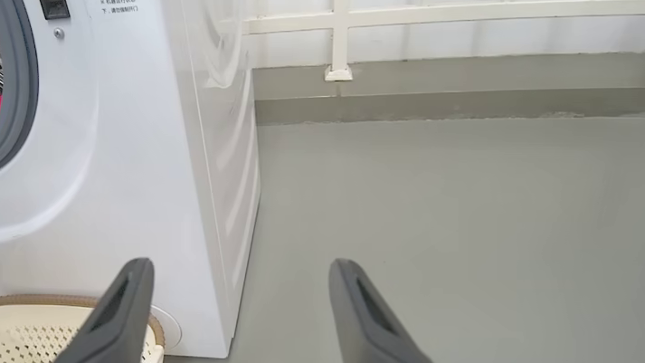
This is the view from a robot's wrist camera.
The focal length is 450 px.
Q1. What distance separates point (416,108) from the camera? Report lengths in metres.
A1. 1.247 metres

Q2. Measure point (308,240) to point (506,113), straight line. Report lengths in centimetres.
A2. 69.0 centimetres

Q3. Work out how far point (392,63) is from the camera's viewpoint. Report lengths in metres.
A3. 1.450 metres

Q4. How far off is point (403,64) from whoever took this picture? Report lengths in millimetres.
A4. 1431 millimetres

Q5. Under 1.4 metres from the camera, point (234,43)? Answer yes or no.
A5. yes

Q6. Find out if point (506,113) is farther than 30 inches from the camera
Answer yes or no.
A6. yes

